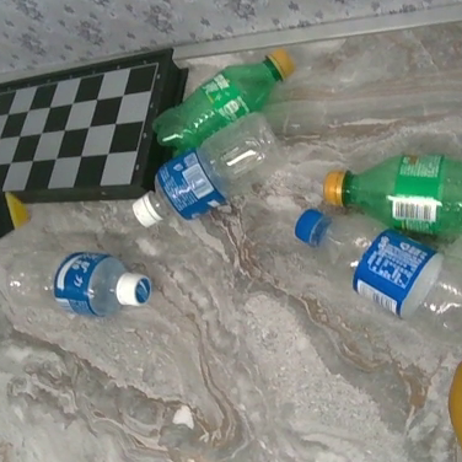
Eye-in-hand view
> Gripper's leading side when heading for the orange cap near <334, 181>, camera view: left or right?
right
> To decrease the gap between the orange cap near <334, 181> and the white-capped bottle near <198, 181> by moving only the orange cap near <334, 181>, do I sweep it left or right in the image?
left
